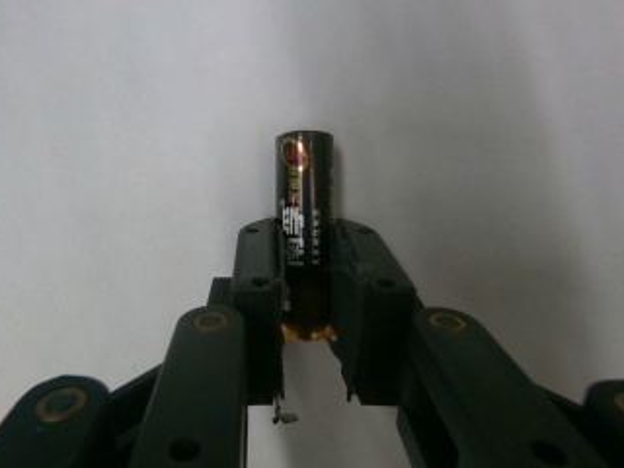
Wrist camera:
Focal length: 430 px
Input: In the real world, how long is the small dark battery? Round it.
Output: Around 4 cm
